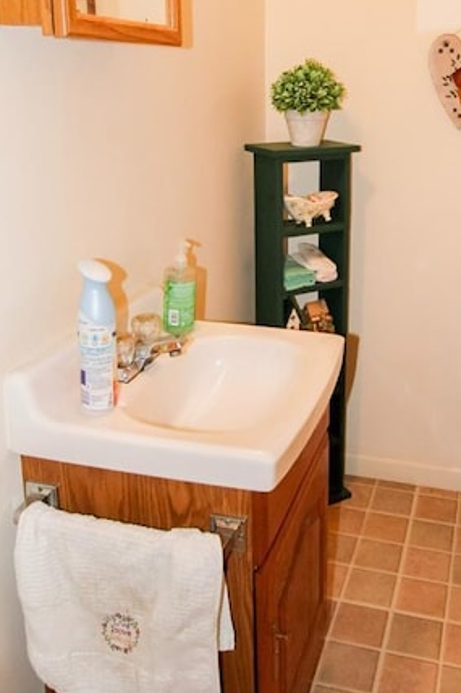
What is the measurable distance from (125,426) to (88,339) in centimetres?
16

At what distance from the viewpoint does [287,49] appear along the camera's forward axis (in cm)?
213

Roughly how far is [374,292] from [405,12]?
907 millimetres

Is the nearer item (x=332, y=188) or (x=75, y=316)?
(x=75, y=316)

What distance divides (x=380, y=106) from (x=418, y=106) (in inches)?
4.6

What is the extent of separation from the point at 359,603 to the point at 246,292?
970mm

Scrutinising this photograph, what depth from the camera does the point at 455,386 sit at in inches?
91.5

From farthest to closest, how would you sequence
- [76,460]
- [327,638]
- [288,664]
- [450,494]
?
[450,494] → [327,638] → [288,664] → [76,460]

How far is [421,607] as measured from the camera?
1.99 metres

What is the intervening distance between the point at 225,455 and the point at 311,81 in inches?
49.1

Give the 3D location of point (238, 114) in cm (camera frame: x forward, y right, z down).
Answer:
(201, 3, -69)

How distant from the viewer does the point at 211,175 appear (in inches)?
74.0

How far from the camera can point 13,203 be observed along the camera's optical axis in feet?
3.83

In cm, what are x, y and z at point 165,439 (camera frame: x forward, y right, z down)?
(116, -10, 14)

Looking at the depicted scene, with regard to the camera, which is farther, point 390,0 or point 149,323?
point 390,0

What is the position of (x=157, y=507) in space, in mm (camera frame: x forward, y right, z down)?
(1215, -111, 256)

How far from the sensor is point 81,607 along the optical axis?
1247 mm

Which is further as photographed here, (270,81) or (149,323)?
(270,81)

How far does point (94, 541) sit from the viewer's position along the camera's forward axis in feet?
3.91

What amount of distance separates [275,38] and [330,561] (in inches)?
64.7

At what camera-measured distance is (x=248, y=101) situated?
207 cm

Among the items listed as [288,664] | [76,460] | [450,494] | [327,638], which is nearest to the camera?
[76,460]

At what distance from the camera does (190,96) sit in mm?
1699
